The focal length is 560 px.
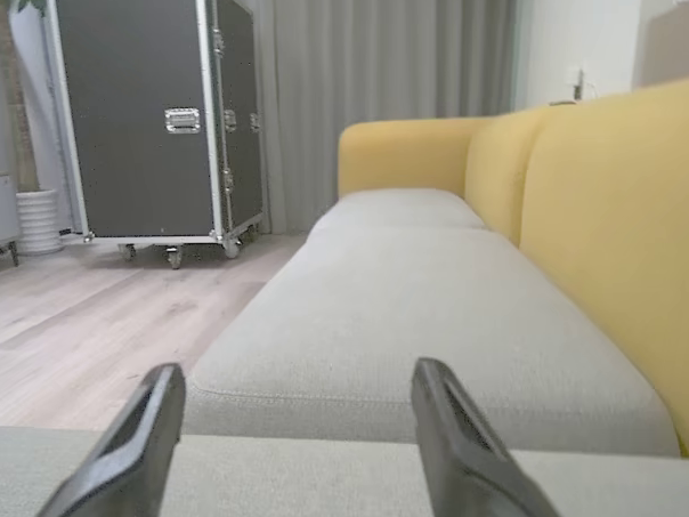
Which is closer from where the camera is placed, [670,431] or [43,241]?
[670,431]

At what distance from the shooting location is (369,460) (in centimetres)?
40.6

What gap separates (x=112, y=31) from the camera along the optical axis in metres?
2.521

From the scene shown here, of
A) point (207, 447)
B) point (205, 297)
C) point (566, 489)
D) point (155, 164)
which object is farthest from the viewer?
point (155, 164)

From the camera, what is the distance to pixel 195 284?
2.406 meters

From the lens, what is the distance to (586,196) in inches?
41.12

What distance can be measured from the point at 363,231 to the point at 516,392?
3.111 feet

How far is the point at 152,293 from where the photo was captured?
90.51 inches

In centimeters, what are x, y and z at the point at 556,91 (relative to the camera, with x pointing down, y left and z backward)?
(-68.0, -86.8, -252.9)

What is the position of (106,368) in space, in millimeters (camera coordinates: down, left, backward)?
(308, 677, -1522)

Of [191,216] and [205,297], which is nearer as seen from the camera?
[205,297]

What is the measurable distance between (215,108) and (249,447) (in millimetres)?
2372

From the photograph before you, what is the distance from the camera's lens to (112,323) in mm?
1900

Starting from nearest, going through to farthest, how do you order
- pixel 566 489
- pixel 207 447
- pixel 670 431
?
1. pixel 566 489
2. pixel 207 447
3. pixel 670 431

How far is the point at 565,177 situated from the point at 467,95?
2.493 meters

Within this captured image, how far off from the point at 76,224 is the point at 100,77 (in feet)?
4.633

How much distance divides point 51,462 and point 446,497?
40.4 cm

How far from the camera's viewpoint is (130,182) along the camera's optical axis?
2.660 meters

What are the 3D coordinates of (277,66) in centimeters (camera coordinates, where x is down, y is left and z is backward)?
(-116.6, 42.0, -361.3)

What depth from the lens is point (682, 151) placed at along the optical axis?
72.2cm

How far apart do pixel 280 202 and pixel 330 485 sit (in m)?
3.449

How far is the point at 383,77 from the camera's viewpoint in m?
3.564
